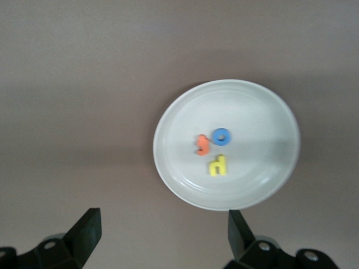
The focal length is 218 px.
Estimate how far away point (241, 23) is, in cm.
26.5
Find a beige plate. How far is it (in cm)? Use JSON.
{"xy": [269, 112], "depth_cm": 29.0}
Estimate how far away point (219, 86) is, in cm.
27.7
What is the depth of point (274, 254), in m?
0.099
